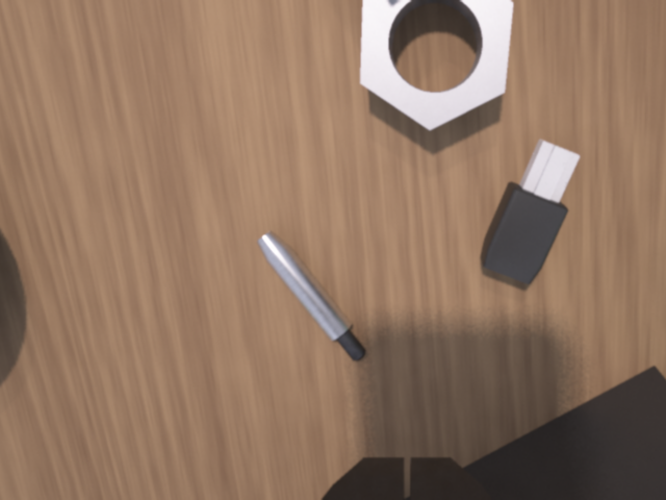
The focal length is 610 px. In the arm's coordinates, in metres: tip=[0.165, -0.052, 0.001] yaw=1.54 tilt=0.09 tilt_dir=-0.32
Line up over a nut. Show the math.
Nut: at (443, 104)
Where the gripper would land: (415, 306)
Error right in the image ≈ 0.007 m
Error up in the image ≈ 0.065 m
Image right, in the arm's axes = (cos(yaw), sin(yaw)) = (cos(1.54), sin(1.54)) = (0.031, 1.000)
Image up, in the arm's axes = (-sin(yaw), cos(yaw)) = (-1.000, 0.031)
Move = error right × image right + error up × image up = 0.007 × (0.031, 1.000) + 0.065 × (-1.000, 0.031) = (-0.065, 0.009) m
New position = tip + move = (0.165, -0.052) + (-0.065, 0.009) = (0.100, -0.043) m
Distance to move = √((-0.065)² + 0.009²) = 0.066 m
Already lined up (within 0.02 m)? 0.066 ≥ 0.02, so no
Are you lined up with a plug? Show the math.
Plug: at (310, 294)
Where the gripper would land: (415, 306)
Error right in the image ≈ -0.032 m
Error up in the image ≈ 0.006 m
Image right, in the arm's axes = (cos(yaw), sin(yaw)) = (cos(1.54), sin(1.54)) = (0.031, 1.000)
Image up, in the arm's axes = (-sin(yaw), cos(yaw)) = (-1.000, 0.031)
Move = error right × image right + error up × image up = -0.032 × (0.031, 1.000) + 0.006 × (-1.000, 0.031) = (-0.007, -0.032) m
New position = tip + move = (0.165, -0.052) + (-0.007, -0.032) = (0.158, -0.084) m
Distance to move = √((-0.007)² + (-0.032)²) = 0.033 m
Lined up (within 0.02 m)? 0.033 ≥ 0.02, so no
